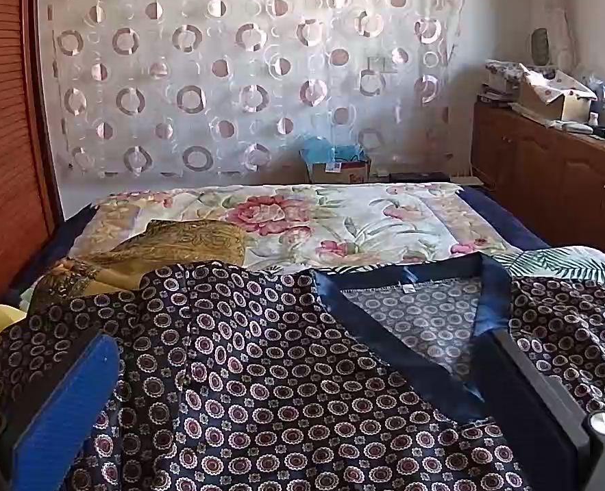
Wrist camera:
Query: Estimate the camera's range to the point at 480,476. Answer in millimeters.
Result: The camera is 231 mm from the point at 480,476.
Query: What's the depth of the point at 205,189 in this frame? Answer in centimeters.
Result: Roughly 143.9 cm.
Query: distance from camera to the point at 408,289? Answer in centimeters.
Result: Roughly 45.6 cm from the viewpoint.
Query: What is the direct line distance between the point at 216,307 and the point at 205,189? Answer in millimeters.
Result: Roughly 1150 mm in a straight line.
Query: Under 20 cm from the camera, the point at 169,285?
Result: No.
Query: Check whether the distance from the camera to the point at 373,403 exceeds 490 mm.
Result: No.
